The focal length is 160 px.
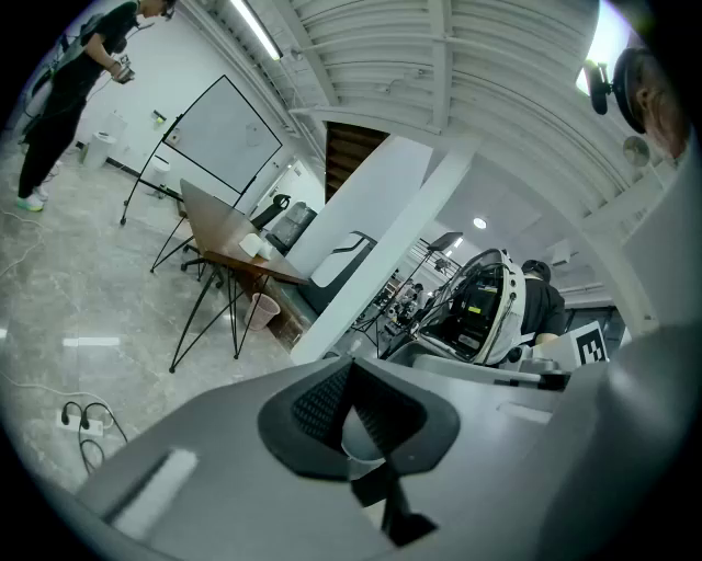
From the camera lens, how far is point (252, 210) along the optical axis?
3583mm

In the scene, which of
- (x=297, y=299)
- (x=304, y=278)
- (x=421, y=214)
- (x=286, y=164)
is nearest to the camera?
(x=304, y=278)

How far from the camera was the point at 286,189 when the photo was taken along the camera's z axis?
3.98 meters

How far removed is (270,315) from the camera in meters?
1.31

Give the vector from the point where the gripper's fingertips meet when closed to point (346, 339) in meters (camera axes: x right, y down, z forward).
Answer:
(-0.066, 0.636, 1.691)

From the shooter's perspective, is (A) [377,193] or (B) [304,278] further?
(A) [377,193]

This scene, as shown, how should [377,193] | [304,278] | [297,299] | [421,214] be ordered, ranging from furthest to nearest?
[377,193]
[297,299]
[421,214]
[304,278]

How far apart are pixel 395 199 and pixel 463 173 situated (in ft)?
5.12

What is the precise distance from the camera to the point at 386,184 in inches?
86.00

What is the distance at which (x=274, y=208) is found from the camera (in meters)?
1.53

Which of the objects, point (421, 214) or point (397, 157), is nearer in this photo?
point (421, 214)

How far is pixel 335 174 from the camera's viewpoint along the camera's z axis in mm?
2935

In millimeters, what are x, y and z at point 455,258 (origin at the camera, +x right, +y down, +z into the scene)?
(4041, -785, 5761)

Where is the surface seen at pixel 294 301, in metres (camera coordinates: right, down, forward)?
(-0.610, 0.255, 1.718)

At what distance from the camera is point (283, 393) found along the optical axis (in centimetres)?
6.8

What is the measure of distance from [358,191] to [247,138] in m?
1.49

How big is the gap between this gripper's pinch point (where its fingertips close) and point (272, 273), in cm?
66.0

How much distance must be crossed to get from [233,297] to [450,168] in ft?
7.89

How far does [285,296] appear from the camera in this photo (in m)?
1.58

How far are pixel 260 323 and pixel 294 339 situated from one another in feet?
1.08

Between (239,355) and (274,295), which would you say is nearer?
(239,355)

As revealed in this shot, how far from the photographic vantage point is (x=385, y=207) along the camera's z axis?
2.56 meters

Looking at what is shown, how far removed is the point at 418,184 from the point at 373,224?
1.81m

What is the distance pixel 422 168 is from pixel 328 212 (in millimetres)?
2616

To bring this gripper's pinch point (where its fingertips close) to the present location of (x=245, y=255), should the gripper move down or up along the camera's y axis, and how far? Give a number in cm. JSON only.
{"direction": "up", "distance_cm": 14.0}

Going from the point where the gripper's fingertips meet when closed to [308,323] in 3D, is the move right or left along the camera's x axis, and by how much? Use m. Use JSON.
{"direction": "left", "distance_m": 0.398}

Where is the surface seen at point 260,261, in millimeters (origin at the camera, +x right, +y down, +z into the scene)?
(-382, -72, 645)
